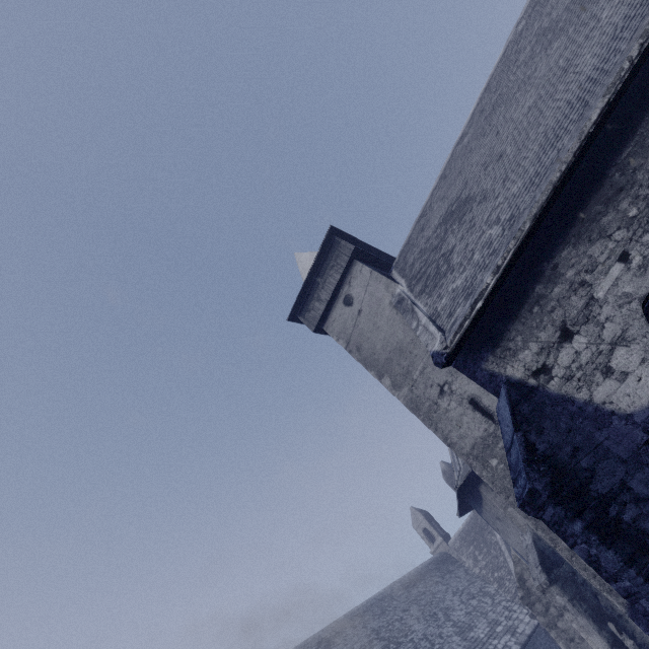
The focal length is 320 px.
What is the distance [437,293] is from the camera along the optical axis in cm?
795

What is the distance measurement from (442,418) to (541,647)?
1701 centimetres

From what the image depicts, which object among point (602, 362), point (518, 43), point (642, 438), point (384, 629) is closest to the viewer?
point (642, 438)

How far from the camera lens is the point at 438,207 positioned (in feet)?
35.1

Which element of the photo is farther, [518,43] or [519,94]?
[518,43]

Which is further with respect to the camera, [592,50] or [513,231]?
[592,50]

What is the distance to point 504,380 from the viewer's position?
5648 mm

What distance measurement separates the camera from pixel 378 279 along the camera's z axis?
1140cm

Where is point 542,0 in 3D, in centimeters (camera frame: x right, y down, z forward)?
(631, -939, 941)

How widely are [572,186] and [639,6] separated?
118 inches

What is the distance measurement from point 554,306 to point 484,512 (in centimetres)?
1145

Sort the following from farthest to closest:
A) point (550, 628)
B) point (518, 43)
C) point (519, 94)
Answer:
1. point (550, 628)
2. point (518, 43)
3. point (519, 94)

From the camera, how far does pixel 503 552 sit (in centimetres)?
2150

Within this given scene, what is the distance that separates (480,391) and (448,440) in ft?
5.19

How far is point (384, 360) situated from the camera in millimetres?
10656

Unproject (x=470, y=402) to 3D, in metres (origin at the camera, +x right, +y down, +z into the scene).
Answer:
(3.77, 2.01, 8.40)

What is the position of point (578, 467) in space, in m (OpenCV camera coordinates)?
(3.37, 1.90, 4.30)

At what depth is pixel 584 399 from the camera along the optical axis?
15.8 feet

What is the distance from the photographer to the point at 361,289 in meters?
11.9

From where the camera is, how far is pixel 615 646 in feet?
26.7

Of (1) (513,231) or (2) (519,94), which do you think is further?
(2) (519,94)

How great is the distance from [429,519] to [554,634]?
1980cm

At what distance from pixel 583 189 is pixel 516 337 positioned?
2563 mm
